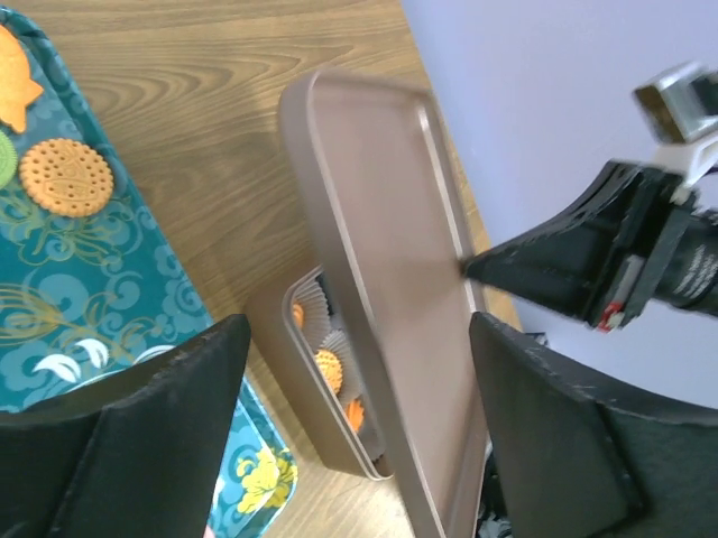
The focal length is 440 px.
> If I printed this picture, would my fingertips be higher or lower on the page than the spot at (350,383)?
Higher
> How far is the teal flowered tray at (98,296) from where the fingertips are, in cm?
20.3 cm
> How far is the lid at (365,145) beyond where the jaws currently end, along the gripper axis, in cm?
8.6 cm
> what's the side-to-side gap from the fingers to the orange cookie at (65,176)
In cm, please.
Left: 17.5 cm
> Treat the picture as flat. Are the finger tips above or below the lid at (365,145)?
Below
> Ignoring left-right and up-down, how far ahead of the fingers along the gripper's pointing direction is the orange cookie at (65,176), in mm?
128 mm
